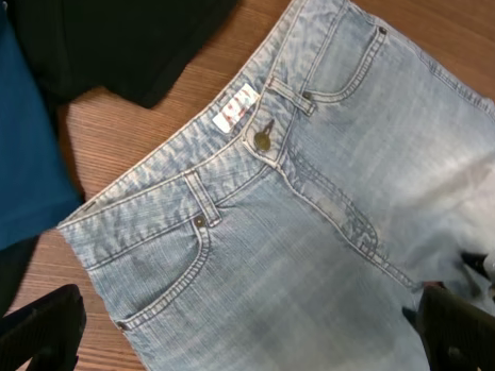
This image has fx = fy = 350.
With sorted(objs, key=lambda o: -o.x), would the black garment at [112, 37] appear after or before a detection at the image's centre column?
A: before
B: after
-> B
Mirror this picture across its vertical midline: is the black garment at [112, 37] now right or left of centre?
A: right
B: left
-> A
